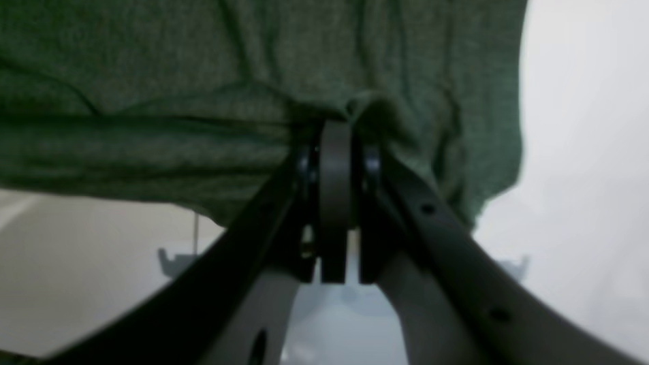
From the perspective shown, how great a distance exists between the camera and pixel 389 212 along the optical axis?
0.279 ft

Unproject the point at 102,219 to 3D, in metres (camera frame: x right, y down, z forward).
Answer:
(-0.111, 0.019, 0.194)

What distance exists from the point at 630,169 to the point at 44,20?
0.900ft

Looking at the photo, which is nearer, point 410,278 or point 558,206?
point 410,278

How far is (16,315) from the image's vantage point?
0.716 feet

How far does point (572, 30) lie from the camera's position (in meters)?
0.153

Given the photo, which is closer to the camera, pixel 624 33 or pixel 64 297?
pixel 624 33

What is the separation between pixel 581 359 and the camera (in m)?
0.047

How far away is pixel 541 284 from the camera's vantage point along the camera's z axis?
0.641 ft

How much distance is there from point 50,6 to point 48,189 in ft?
0.267

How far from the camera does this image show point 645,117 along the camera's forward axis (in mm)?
163

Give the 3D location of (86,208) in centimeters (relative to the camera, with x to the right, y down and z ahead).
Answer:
(-11.8, 1.3, 19.2)

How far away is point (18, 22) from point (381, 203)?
178 mm

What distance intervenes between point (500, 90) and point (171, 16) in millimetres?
145

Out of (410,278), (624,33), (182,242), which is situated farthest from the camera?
(182,242)

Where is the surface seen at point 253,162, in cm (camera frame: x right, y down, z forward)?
(-2.8, -0.8, 15.4)

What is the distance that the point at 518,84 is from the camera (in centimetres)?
16.0

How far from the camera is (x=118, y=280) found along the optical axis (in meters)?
0.207

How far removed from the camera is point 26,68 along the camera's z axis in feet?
0.552

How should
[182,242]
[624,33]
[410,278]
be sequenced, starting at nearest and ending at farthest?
[410,278] < [624,33] < [182,242]

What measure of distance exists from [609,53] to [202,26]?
17.6cm

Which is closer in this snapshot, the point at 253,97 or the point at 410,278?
the point at 410,278
